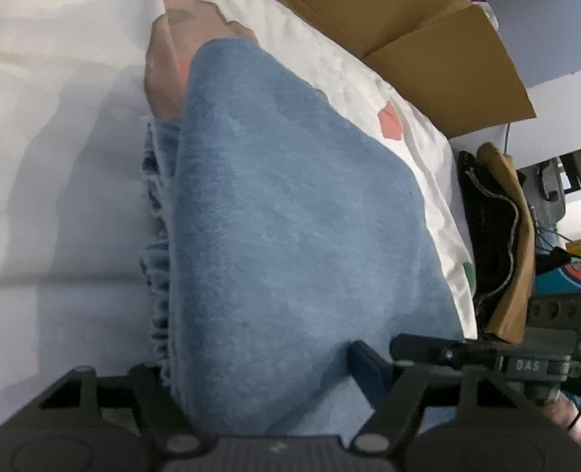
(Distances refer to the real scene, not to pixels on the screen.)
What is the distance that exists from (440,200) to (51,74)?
1.425ft

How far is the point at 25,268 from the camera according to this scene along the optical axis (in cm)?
9.6

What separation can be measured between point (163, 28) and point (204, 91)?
114mm

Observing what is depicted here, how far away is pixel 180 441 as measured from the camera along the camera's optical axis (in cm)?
5.5

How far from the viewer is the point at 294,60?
27.4 cm

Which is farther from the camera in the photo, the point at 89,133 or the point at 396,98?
the point at 396,98

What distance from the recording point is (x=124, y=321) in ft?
0.394

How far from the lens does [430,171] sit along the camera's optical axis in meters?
0.405

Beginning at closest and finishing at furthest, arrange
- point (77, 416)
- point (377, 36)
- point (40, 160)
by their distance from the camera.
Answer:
point (77, 416), point (40, 160), point (377, 36)

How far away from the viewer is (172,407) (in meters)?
0.067

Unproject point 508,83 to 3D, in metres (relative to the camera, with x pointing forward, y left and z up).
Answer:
(0.361, -0.324, 0.239)

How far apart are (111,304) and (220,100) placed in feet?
0.310

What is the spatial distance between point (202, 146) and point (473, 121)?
52.1cm

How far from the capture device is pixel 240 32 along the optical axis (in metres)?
0.225

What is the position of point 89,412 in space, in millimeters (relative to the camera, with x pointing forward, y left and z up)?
(58, 50, -42)

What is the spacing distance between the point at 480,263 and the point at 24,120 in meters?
0.527

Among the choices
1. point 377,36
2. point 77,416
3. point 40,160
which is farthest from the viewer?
point 377,36

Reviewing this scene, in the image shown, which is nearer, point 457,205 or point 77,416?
point 77,416

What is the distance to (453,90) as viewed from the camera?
0.417 m

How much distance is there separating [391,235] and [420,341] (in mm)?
67

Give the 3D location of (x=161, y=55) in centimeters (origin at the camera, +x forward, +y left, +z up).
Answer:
(16.7, 7.8, 11.6)

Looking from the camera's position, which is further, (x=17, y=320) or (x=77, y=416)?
(x=17, y=320)

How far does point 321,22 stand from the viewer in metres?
0.376
